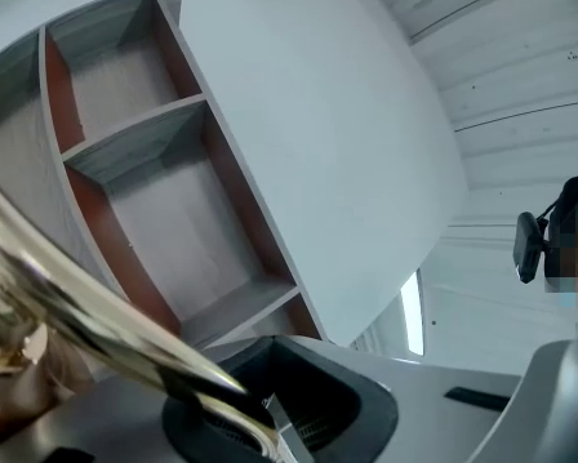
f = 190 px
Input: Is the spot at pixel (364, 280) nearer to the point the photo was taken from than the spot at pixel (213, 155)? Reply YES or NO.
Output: NO
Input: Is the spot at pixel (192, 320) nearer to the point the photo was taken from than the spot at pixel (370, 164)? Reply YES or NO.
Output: YES
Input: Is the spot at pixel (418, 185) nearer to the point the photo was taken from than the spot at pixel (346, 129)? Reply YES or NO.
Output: NO
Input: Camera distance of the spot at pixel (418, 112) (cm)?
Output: 85.2
